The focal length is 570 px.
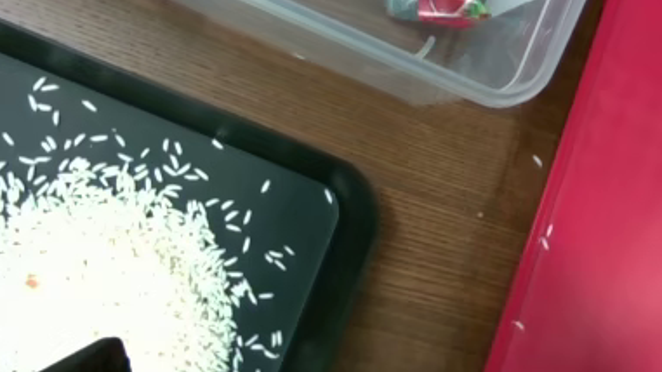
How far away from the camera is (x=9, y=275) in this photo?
248 millimetres

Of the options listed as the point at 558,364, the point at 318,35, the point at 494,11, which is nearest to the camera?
the point at 318,35

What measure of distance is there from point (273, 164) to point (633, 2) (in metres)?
0.211

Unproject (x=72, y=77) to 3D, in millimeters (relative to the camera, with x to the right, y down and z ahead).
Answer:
(-106, -46, 249)

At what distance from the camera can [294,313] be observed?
0.264m

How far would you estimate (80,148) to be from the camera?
0.250 m

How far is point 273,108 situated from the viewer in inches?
10.38

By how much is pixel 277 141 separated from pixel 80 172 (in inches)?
3.20

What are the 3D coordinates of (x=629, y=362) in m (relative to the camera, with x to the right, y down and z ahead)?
(0.161, 0.096, 0.287)

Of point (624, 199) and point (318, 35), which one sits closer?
point (318, 35)

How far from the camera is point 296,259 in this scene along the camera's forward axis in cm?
26.4

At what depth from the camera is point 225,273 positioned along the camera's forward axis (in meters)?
0.259

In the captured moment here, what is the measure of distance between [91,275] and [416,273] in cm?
14.3

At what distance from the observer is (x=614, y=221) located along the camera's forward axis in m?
0.285

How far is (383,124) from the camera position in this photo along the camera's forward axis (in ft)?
0.888

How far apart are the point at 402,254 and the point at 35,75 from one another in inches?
6.92

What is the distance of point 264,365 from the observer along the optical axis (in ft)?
0.862

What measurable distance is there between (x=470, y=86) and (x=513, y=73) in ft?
0.092

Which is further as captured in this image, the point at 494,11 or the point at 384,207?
the point at 384,207

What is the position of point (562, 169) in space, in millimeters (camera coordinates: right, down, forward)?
(120, -9, 280)

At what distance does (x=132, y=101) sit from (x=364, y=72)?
0.326 feet

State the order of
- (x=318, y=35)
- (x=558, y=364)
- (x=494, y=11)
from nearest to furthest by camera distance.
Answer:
(x=318, y=35) < (x=494, y=11) < (x=558, y=364)
